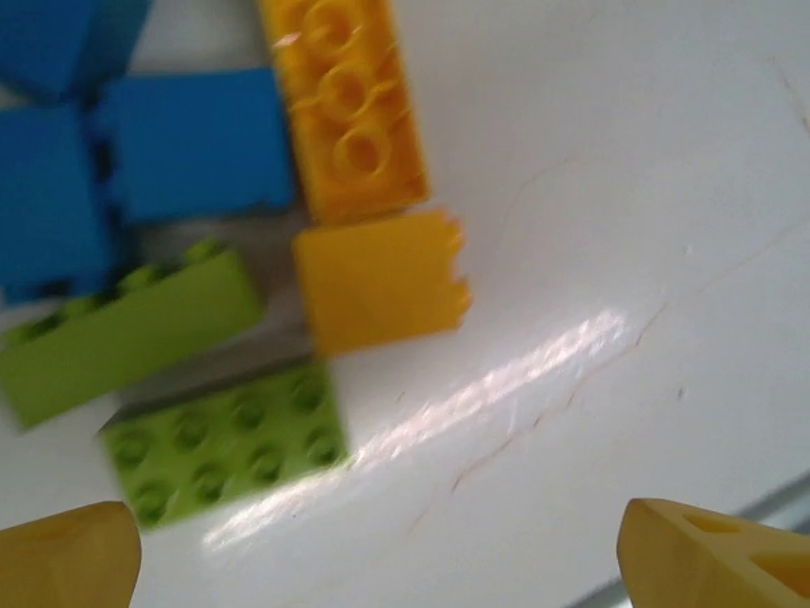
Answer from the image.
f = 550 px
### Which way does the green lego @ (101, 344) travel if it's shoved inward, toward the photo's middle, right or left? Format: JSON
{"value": "right"}

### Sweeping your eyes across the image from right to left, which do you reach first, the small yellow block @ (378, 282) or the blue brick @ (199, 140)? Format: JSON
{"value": "the small yellow block"}

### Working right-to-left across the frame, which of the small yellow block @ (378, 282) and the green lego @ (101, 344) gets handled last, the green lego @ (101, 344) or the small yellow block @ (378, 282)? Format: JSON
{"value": "the green lego"}

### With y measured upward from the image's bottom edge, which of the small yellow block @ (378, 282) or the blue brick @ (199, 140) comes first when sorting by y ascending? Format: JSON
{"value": "the small yellow block"}

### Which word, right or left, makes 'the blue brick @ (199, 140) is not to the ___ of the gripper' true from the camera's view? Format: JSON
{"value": "right"}

